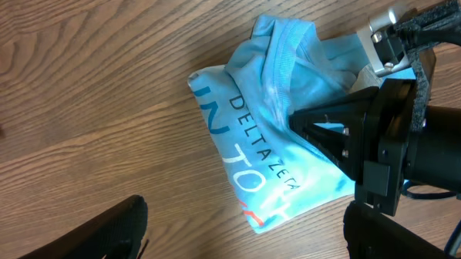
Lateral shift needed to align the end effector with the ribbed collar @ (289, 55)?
Right by 1.6 inches

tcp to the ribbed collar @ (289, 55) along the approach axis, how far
Approximately 6.9 inches

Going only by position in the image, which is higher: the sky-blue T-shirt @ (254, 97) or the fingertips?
The sky-blue T-shirt @ (254, 97)

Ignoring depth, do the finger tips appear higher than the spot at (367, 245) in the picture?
Yes

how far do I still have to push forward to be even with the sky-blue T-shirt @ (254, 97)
Approximately 6.1 inches

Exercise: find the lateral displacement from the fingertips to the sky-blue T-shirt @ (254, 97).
Right by 0.3 inches

